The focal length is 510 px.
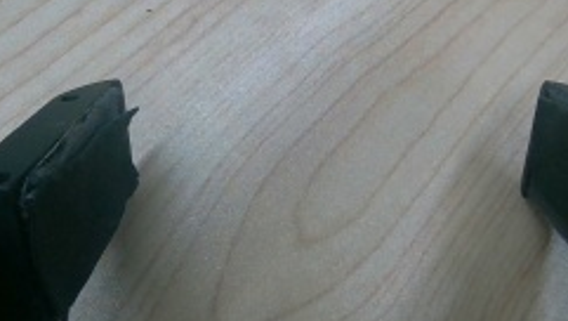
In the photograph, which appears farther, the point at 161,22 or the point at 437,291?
the point at 161,22

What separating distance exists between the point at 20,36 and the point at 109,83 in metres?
0.043

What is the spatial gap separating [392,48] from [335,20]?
0.048 ft

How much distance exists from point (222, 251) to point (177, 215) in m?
0.011

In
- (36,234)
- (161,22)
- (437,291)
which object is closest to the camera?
(36,234)

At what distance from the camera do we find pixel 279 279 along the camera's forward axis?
96 millimetres

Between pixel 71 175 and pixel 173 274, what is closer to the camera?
pixel 71 175

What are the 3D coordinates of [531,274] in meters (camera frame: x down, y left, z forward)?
(0.021, -0.046, 0.096)

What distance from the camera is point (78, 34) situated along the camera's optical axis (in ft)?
0.378

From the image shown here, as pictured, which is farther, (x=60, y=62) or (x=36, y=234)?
(x=60, y=62)

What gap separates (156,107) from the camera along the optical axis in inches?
4.28

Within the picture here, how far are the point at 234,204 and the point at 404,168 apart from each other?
0.035 meters

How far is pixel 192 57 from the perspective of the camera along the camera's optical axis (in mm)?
113

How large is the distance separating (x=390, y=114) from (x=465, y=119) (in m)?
0.016

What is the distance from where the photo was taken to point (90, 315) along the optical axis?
0.094 meters

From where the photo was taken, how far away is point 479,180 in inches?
4.05

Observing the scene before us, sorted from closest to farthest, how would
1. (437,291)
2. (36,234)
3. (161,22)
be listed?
(36,234), (437,291), (161,22)

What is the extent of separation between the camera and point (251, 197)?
10.2 cm

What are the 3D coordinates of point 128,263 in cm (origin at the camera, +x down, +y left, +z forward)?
(1.9, 2.9, 9.7)

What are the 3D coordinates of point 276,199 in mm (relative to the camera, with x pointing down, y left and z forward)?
(7, 1, 102)

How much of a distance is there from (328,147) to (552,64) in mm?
55

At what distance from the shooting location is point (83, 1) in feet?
0.389

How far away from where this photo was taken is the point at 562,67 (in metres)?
0.112
